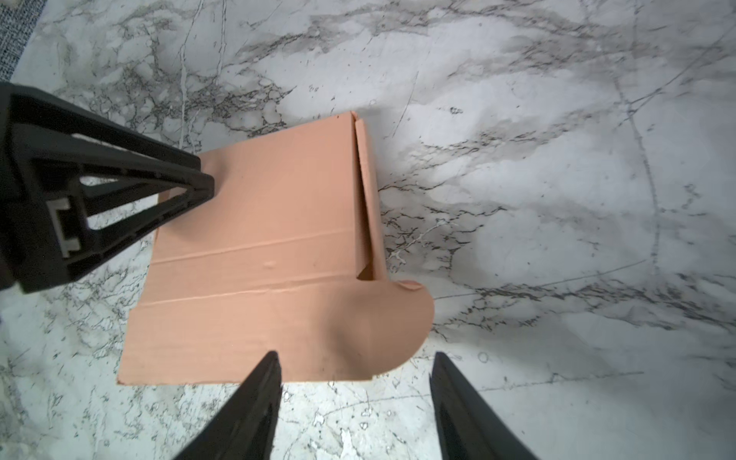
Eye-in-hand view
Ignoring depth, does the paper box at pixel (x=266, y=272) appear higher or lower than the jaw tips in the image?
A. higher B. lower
A
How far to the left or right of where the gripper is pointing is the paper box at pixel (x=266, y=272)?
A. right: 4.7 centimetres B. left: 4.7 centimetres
B
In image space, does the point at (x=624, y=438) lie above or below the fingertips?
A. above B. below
B
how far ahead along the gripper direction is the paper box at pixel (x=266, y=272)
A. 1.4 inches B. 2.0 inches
B
